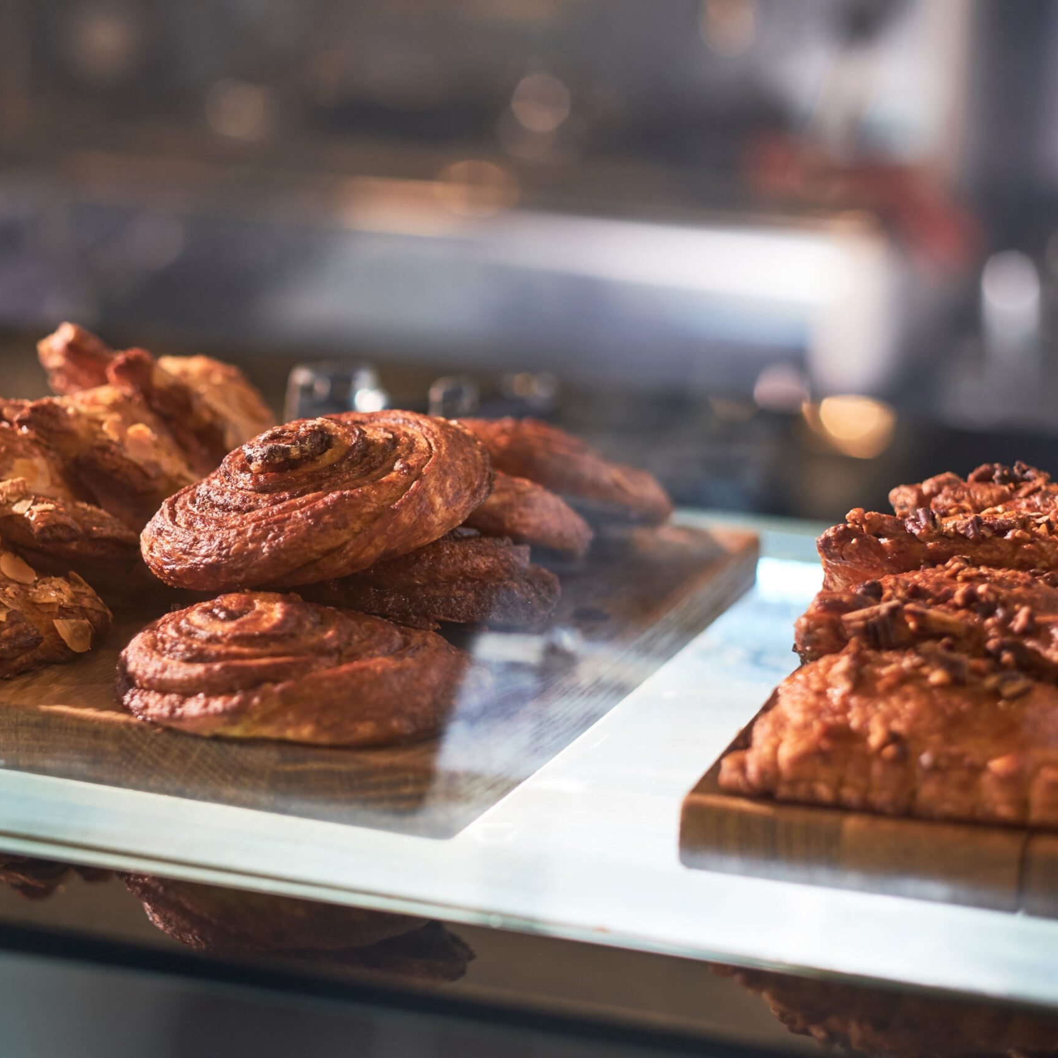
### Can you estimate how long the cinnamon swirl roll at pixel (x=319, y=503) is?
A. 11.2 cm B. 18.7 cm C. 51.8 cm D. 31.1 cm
A

